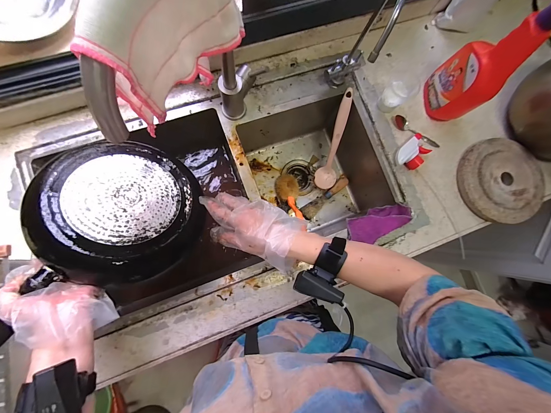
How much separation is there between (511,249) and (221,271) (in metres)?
1.158

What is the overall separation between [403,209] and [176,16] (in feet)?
1.762

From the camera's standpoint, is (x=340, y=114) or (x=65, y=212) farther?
(x=340, y=114)

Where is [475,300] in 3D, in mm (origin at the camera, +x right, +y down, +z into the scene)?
(221, 104, 265)

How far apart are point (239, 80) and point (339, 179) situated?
1.369 ft

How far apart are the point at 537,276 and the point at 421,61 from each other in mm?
787

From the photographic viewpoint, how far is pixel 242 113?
0.545 metres

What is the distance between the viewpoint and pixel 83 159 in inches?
14.88

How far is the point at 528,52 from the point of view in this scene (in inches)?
16.30

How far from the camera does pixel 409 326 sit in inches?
10.42

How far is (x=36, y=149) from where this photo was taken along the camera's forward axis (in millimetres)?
488

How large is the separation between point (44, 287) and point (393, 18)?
58.4 cm

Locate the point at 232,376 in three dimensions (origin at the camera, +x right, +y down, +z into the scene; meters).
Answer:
(-0.055, 0.217, 0.305)

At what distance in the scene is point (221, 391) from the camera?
0.946 feet

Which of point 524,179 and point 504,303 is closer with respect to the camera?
point 524,179

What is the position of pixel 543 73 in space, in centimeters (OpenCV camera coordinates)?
(63.0, -31.3, 56.1)

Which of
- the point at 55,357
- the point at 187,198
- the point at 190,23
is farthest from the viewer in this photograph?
the point at 187,198

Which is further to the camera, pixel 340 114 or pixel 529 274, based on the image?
pixel 529 274

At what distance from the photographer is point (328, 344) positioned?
357 mm

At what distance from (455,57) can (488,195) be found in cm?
32.6

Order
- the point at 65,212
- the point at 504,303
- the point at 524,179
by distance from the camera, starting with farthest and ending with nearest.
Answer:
the point at 504,303 → the point at 524,179 → the point at 65,212

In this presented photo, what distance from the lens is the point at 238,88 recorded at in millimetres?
454

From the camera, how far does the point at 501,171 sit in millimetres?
589
